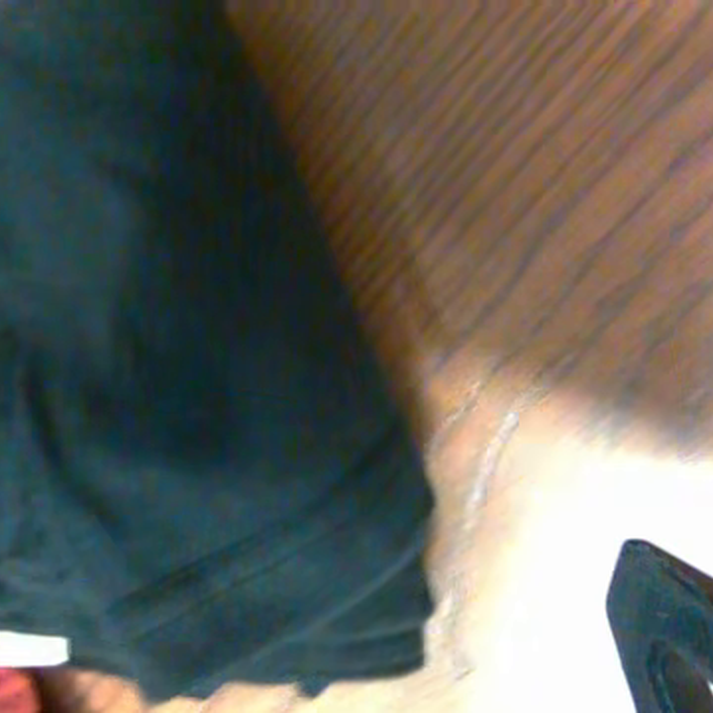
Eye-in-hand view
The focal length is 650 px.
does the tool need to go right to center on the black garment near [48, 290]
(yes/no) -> no
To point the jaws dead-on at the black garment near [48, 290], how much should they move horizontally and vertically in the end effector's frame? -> 47 mm left, 31 mm up
